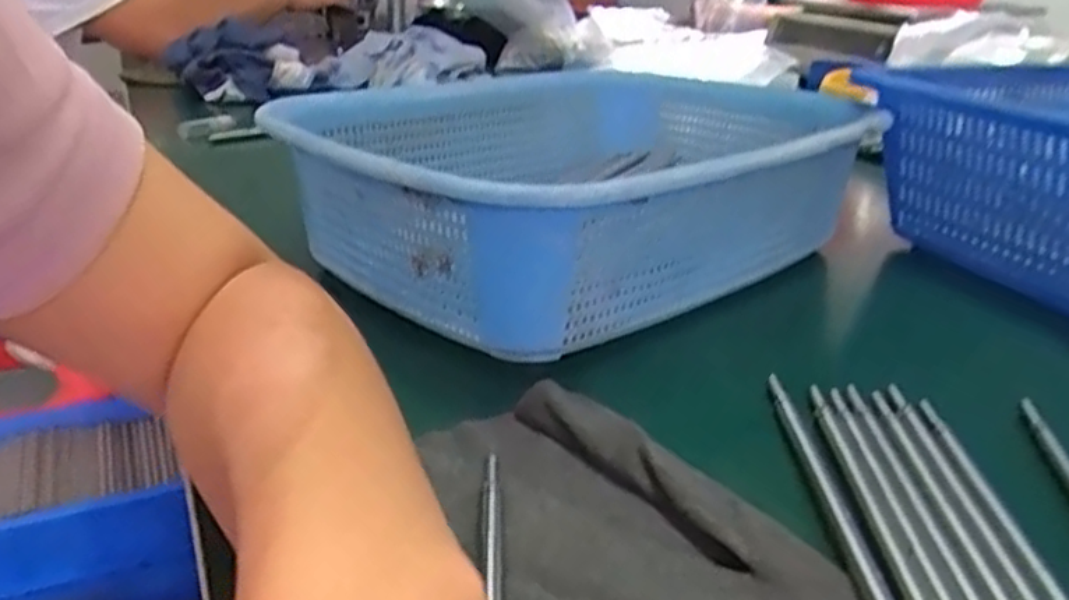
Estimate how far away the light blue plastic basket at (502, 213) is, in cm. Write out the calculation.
Endpoints: (297, 177), (891, 124)
True span: about 34.8 cm
Apparent span = sqrt((891 - 297)^2 + (177 - 124)^2) = 596 px
Focal length: about 870 px
Depth = focal length * true span / apparent span = 870 * 34.8 / 596 = 50.8 cm
